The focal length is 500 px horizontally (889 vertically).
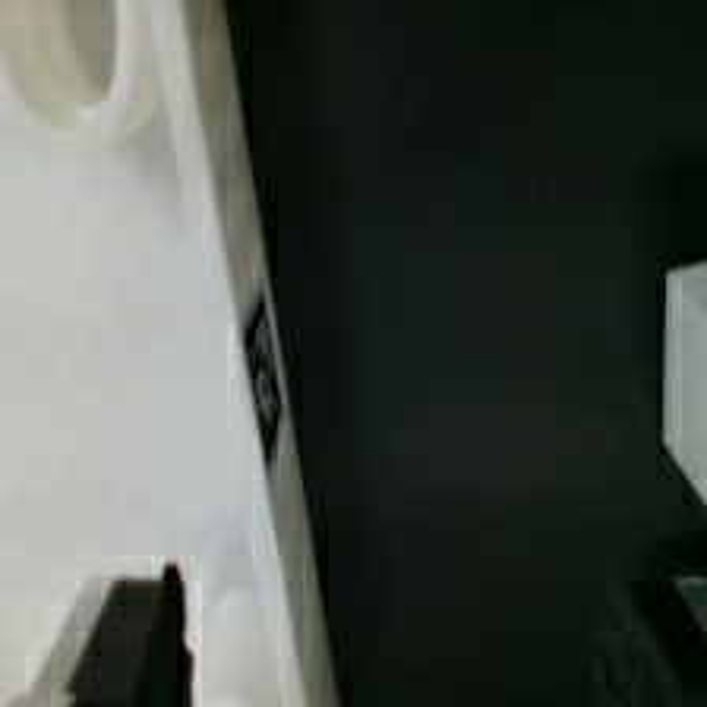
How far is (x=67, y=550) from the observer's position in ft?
0.51

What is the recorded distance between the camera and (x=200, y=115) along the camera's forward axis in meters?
0.10

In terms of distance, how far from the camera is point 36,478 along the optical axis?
0.15 meters

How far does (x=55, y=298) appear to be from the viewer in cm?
13.7

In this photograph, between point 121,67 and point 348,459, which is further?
point 348,459

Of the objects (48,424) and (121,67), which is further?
(48,424)

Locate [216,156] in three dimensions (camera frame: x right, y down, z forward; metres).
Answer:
(-0.031, -0.024, 0.110)

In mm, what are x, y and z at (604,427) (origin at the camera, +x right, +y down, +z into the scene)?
(72, 13, 147)

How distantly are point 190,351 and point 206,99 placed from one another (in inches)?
1.79

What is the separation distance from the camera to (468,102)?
0.422 ft

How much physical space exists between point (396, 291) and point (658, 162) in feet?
0.23

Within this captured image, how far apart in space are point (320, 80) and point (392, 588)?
0.09 m

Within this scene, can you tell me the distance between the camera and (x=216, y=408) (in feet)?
0.47

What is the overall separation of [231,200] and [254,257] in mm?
13

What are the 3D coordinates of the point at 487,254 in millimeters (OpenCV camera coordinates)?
(35, -14, 137)

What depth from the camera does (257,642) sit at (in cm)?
16.0

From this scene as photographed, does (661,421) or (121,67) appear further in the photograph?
(661,421)

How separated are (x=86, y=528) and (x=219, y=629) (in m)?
0.04

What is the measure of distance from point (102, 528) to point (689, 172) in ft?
0.58

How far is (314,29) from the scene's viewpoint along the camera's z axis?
12.5cm

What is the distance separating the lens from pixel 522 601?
160 millimetres
